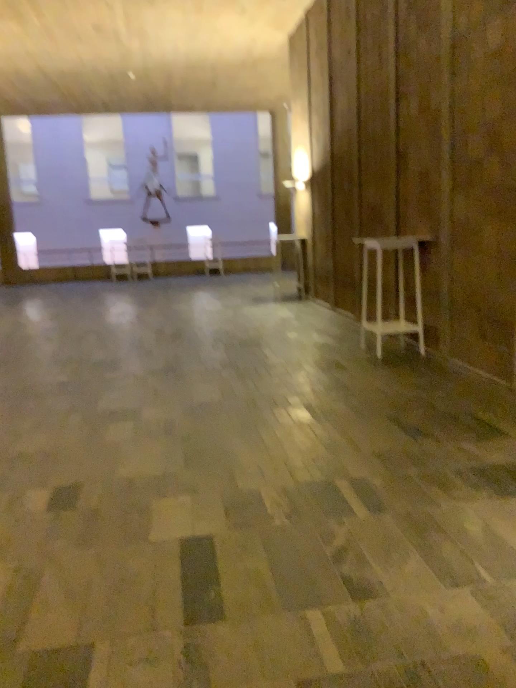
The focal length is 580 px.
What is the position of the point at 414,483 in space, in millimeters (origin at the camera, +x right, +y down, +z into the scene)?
(835, 783, 3064)

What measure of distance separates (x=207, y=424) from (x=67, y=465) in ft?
3.32

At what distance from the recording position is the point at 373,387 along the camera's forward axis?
4859 millimetres

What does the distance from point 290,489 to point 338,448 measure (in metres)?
0.62

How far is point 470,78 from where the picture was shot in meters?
4.69

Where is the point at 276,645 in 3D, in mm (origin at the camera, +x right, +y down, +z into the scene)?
(67, 1028, 1920)

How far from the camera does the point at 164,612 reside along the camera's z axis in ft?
6.92

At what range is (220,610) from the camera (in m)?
2.11

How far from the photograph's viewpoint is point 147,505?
2.95 m

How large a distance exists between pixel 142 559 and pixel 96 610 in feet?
1.13

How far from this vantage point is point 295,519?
275 centimetres

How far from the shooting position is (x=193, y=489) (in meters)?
3.12

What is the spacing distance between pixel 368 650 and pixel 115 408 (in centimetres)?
310

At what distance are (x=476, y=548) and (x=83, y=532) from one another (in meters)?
1.77

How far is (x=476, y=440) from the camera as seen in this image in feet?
11.8

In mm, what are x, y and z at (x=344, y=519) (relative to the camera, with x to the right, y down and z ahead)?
(413, 864, 2732)

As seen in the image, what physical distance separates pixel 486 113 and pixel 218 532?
3906mm

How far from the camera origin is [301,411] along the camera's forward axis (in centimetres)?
432
